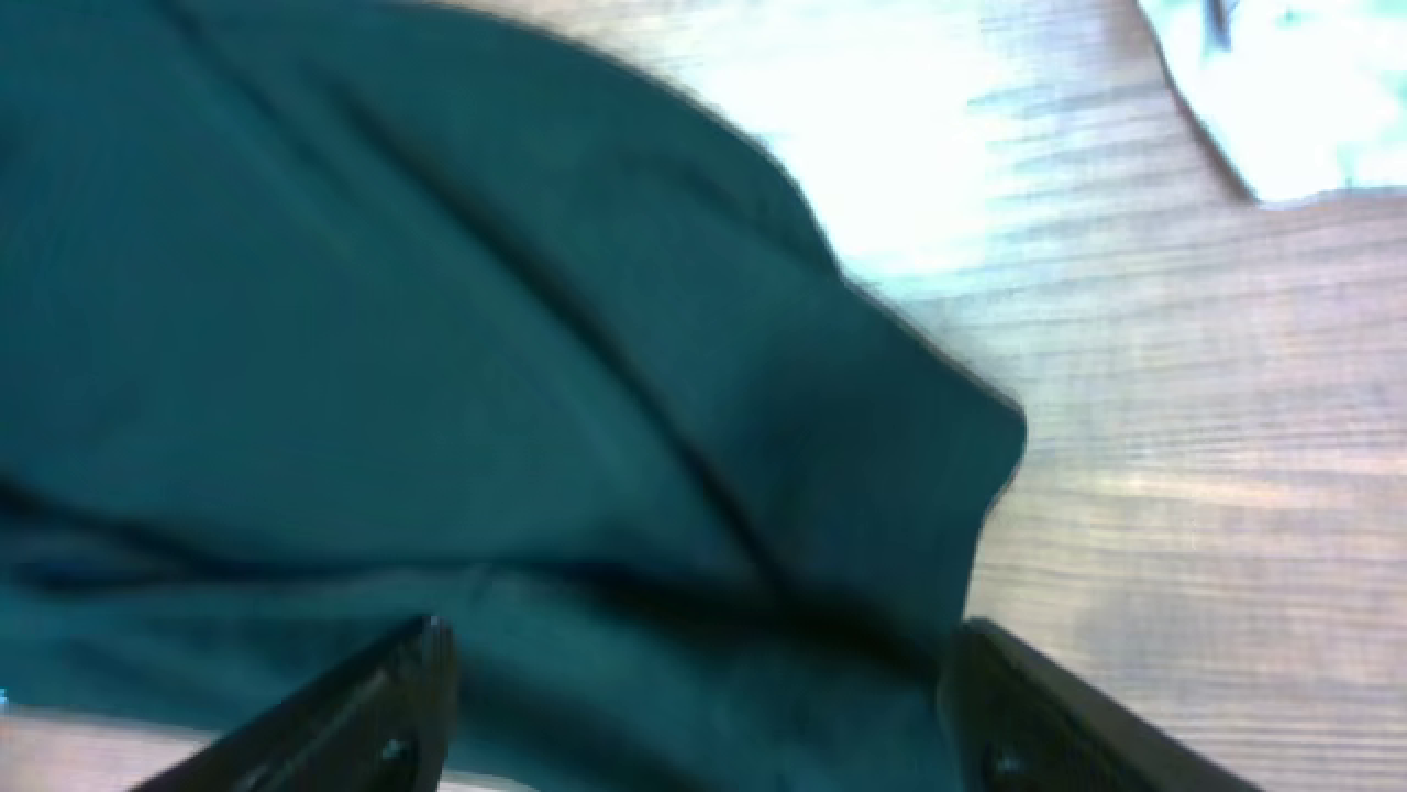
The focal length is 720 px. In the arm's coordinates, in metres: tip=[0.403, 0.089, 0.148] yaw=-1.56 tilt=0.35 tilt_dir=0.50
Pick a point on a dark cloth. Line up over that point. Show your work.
Dark cloth: at (451, 361)
Going straight down, the gripper lands at: (773, 441)
Gap right in the picture: about -0.119 m
Gap up in the picture: about 0.024 m
Picture right, in the arm's axes = (cos(yaw), sin(yaw)) = (cos(-1.56), sin(-1.56)) = (0.011, -1.000)
Picture up, in the arm's axes = (-sin(yaw), cos(yaw)) = (1.000, 0.011)
Move = gap right * picture right + gap up * picture up = -0.119 * (0.011, -1.000) + 0.024 * (1.000, 0.011) = (0.023, 0.119) m
Goal = tip + move = (0.403, 0.089) + (0.023, 0.119) = (0.426, 0.208) m
Distance to move = sqrt(0.023^2 + 0.119^2) = 0.121 m
Lined up before moving (within 0.02 m)? 0.121 >= 0.02, so no
